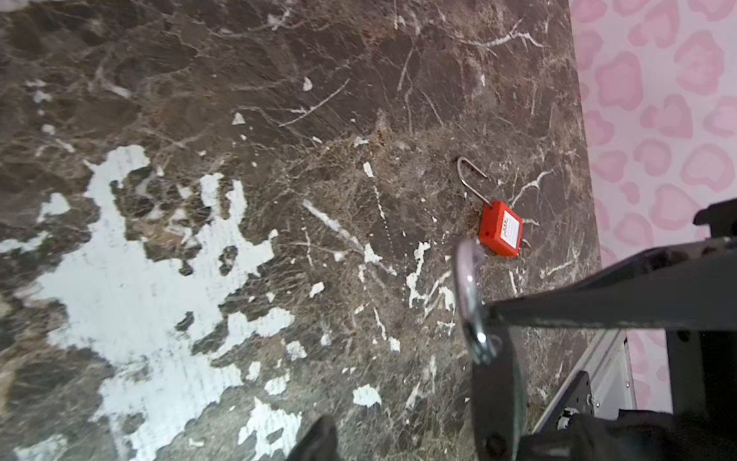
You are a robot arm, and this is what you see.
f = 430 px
**Question:** Quick one: depth of the black lock seen at (496, 395)?
**Answer:** The depth is 10.8 cm.

**Question:** Which is the far one, the spot at (457, 438) or the spot at (297, 253)?
**Answer:** the spot at (457, 438)

**Question:** The spot at (326, 196): less than 10 cm from camera? True or false?
**Answer:** False.

**Question:** Find the distance between the spot at (552, 322) and the camera.
**Answer:** 10.8 cm.

**Question:** Does the spot at (394, 51) fall at a range of less than 17 cm from the camera? True or false?
**Answer:** False.

**Question:** So how far away from us is the spot at (480, 356) in this picture?
**Answer:** About 11.0 cm.

**Question:** depth from camera for the spot at (57, 245)
**Answer:** The depth is 20.3 cm.

